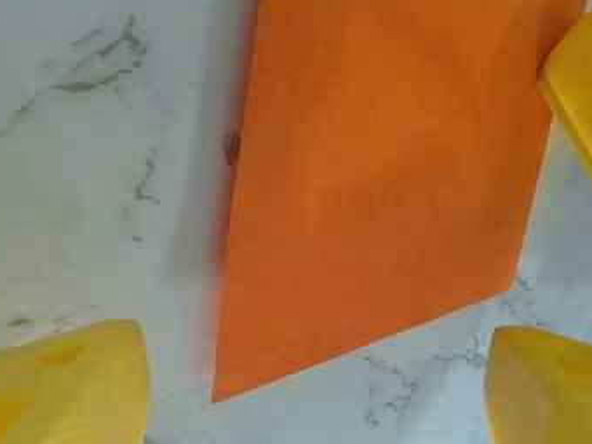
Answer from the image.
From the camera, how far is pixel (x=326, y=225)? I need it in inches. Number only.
5.1
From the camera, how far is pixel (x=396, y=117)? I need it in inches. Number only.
5.1
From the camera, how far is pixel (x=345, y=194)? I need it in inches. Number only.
5.1
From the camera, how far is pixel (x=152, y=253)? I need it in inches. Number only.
4.2
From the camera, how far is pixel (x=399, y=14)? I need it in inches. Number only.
4.7
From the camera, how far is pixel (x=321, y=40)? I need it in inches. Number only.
4.3
